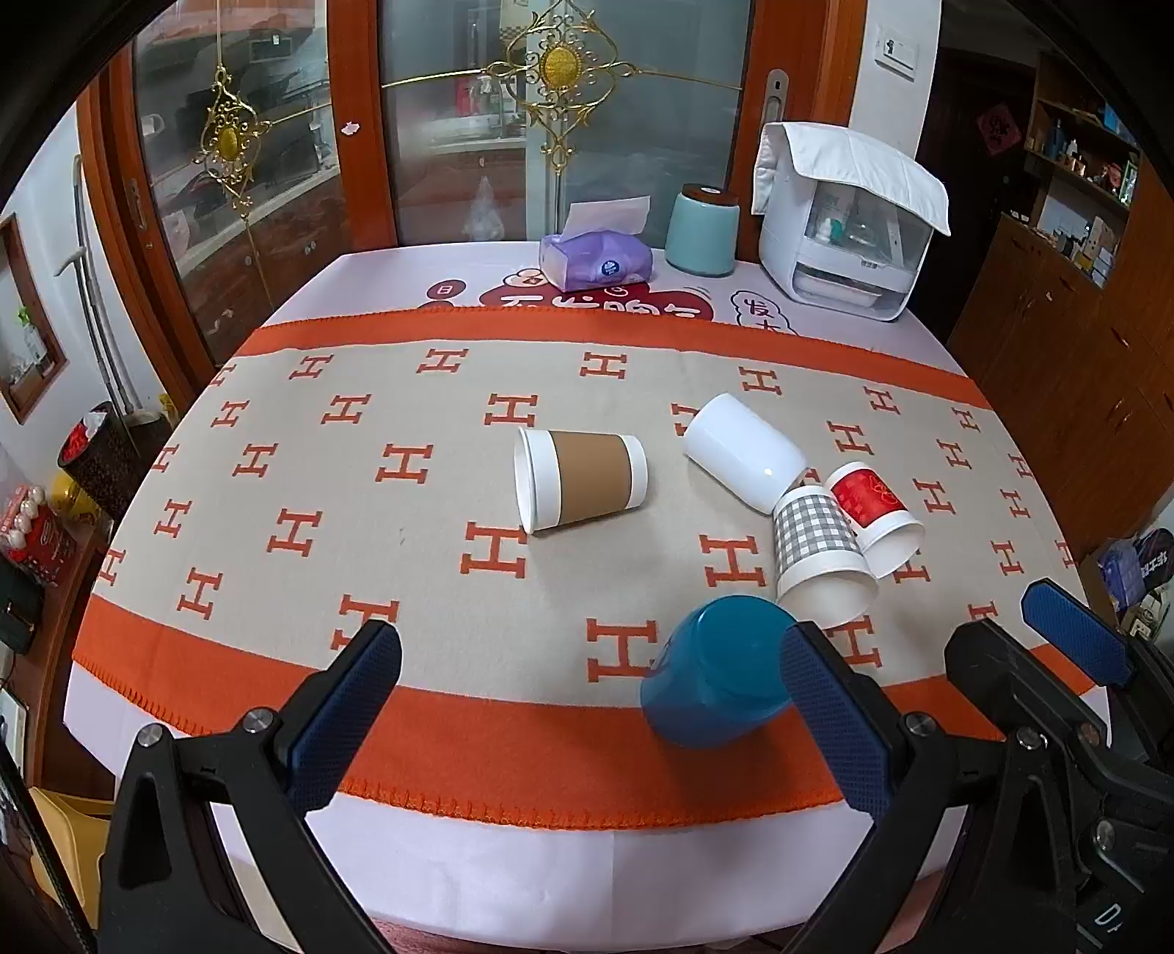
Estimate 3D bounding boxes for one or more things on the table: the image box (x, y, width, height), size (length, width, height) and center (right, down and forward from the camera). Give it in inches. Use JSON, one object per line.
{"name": "brown paper cup", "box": [514, 427, 134, 106], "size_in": [3.4, 2.8, 2.7], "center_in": [-0.2, 0.1, 12.5]}
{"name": "white cup", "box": [684, 393, 123, 121], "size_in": [3.5, 1.9, 2.2], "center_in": [4.8, -0.4, 13.6]}

